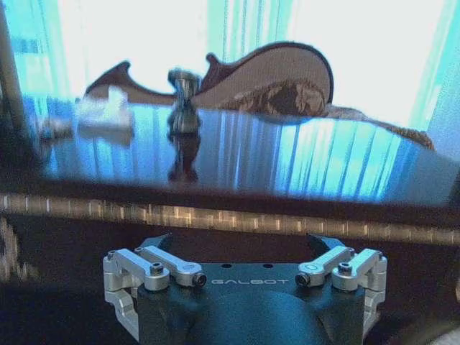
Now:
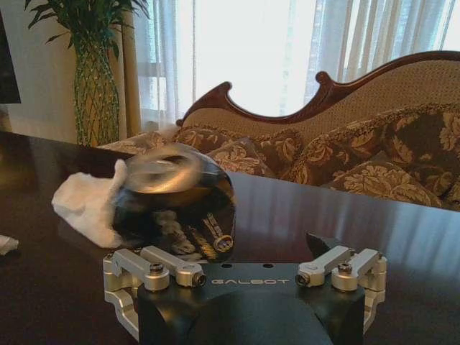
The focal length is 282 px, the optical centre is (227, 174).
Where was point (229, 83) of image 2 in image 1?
[128, 62]
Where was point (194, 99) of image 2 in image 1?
[87, 77]
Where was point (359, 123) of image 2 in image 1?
[243, 94]
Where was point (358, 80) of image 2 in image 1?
[238, 61]
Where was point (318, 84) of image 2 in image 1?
[208, 64]
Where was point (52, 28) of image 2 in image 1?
out of view
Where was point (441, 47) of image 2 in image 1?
[293, 40]
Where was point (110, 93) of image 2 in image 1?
out of view
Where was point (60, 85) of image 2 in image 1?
out of view
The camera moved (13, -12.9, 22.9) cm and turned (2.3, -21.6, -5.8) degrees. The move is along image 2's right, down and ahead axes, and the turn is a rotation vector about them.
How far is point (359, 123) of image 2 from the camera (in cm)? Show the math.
Match in image 1: (243, 94)
Lens distortion: small
Without the rotation = (243, 94) rotated by (-2.3, 21.6, 5.8) degrees = (365, 106)
Disparity in y = 106 - 123 = -17 px
Pixels from centre = 106 - 174 = -68 px
Depth = (focal length * move down - pixels from centre * move ahead) / disparity = (282 * (-12.9) - (-68) * 22.9) / (-17) = (-3637.8 - (-1557.2)) / (-17) = -2080.6 / (-17) = 122.4 cm
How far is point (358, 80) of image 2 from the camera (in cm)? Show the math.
Match in image 1: (238, 61)
Lens distortion: small
Without the rotation = (238, 61) rotated by (-2.3, 21.6, 5.8) degrees = (363, 71)
Disparity in y = 71 - 80 = -9 px, too small to triangulate
Depth ~ 139.5 cm
